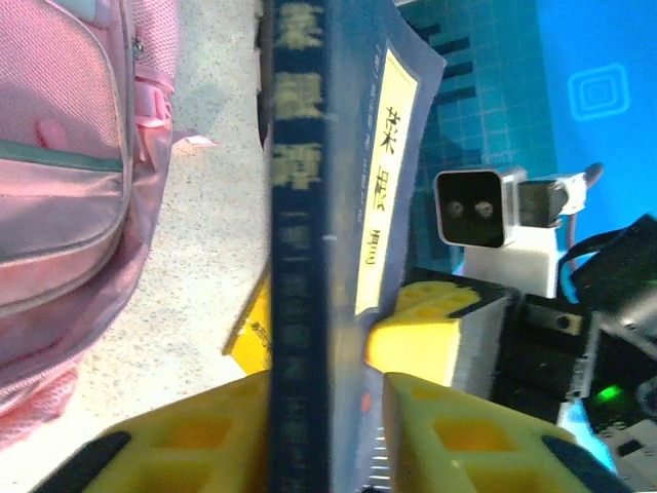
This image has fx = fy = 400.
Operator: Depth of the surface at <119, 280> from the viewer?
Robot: About 24.3 centimeters
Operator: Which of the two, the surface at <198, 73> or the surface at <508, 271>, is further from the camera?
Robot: The surface at <198, 73>
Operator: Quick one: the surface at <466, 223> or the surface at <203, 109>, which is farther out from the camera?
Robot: The surface at <203, 109>
